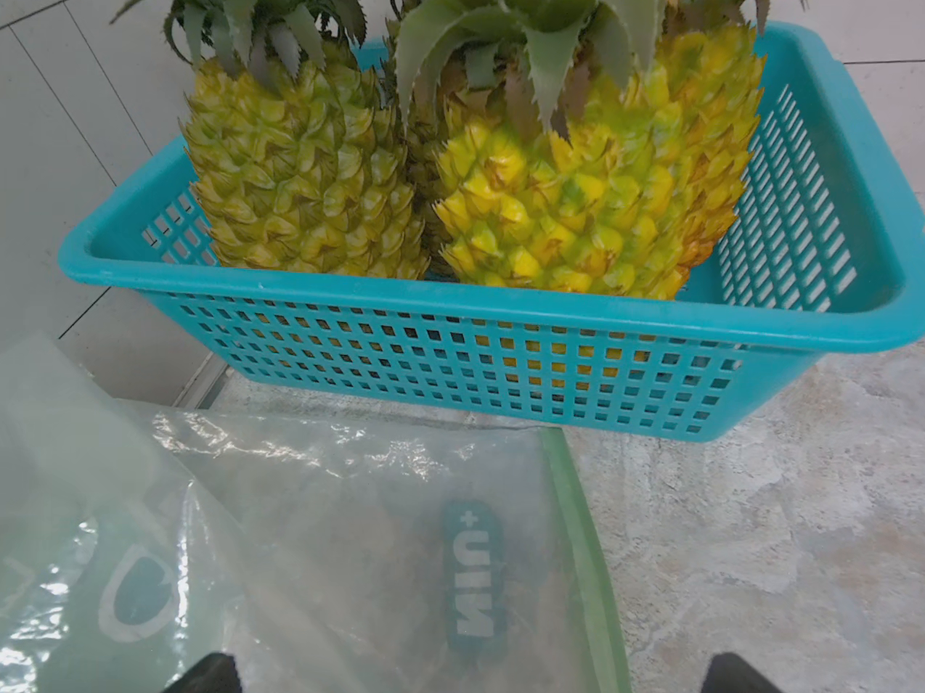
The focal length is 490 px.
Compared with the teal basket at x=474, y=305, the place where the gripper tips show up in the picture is lower.
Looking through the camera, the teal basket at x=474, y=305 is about 6 inches away.
